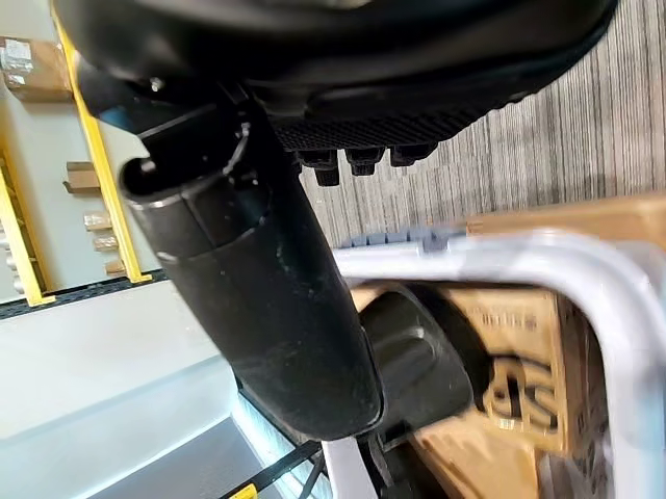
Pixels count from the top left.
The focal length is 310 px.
Does the spot at pixel column 637, row 188 lie farther from the camera than the spot at pixel column 246, row 281? Yes
Where along the depth axis is the spot at pixel column 609, row 35, counting from the camera in inches? 18.3 in
Please tell me the depth of the spot at pixel column 334, row 115 as seen from the camera. Answer in inches. 2.6 in
What is the true 3D distance from the spot at pixel column 609, row 35 to the spot at pixel column 198, row 261 in inches? 26.9 in
Find the depth of the spot at pixel column 311, row 228. Answer in inches. 2.8 in
For this image, determine the depth of the spot at pixel column 198, row 261. Answer in inches. 2.4 in
1 in — is the spot at pixel column 498, row 42 closer than that to the camera? No
Work out how far the spot at pixel column 498, row 42 is from the spot at pixel column 246, row 281. Answer in inches. 2.3 in
